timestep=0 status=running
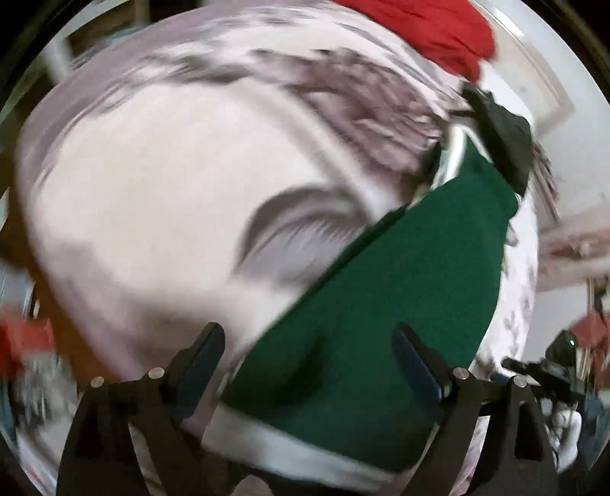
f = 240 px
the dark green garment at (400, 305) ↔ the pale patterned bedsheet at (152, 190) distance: 29.6 cm
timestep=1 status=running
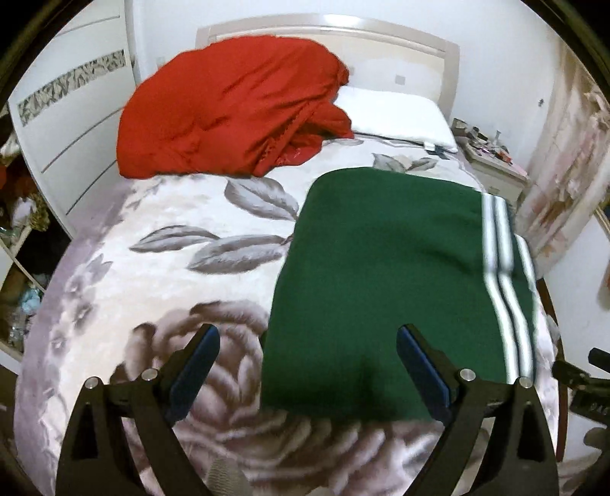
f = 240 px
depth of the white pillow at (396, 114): 74.8 cm
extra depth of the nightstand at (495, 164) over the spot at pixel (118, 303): 47.1 cm
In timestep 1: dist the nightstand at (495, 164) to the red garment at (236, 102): 117.9 cm
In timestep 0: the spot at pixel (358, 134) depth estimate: 30.6 cm
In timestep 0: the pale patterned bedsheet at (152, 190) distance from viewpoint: 20.9 cm
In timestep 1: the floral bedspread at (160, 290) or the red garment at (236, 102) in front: the floral bedspread
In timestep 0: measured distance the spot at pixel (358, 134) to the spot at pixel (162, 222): 28.9 cm
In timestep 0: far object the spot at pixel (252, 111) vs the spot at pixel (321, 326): the spot at pixel (252, 111)
